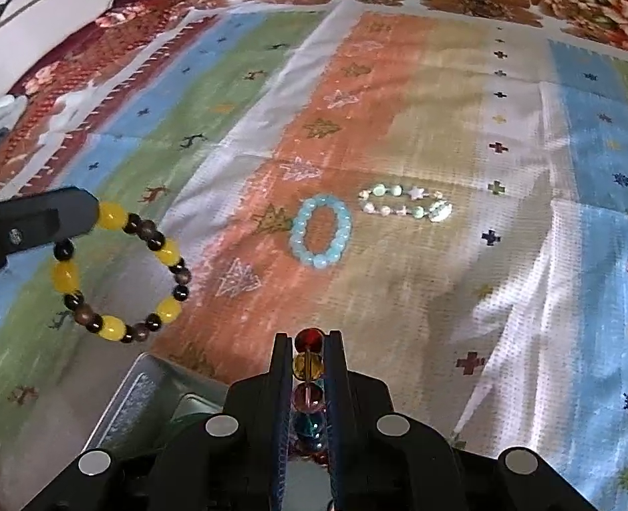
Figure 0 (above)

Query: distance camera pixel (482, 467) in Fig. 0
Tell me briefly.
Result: Maybe 7.1 cm.
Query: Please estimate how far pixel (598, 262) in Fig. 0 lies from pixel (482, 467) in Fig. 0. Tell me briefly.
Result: The distance is about 29.8 cm.
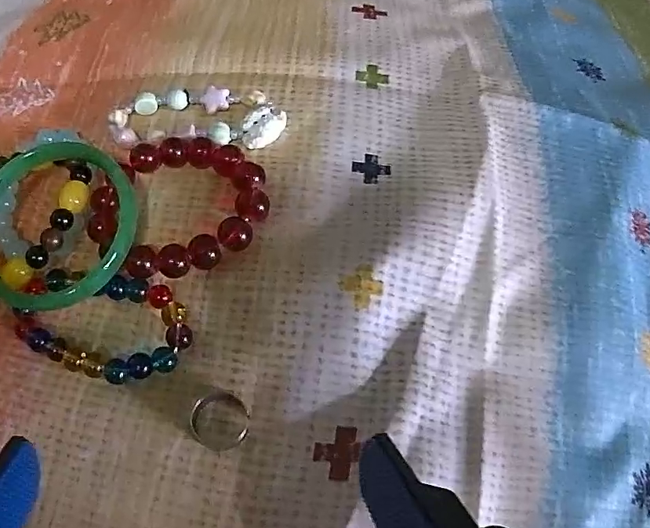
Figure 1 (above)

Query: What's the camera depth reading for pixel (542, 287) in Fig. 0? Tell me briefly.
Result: That's 28.5 cm.
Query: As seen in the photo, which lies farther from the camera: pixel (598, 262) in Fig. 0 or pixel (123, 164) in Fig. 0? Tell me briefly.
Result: I'd go with pixel (123, 164) in Fig. 0.
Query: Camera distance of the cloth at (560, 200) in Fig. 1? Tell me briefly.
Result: I'd say 20.2 cm.
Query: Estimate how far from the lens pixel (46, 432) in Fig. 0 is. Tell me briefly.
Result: Depth: 25.8 cm.
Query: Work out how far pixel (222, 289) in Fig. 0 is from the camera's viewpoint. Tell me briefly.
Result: Roughly 33.0 cm from the viewpoint.
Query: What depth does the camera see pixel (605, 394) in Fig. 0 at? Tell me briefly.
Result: Maybe 22.7 cm.
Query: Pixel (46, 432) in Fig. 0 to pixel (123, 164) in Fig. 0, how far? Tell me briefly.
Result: It comes to 32.1 cm.
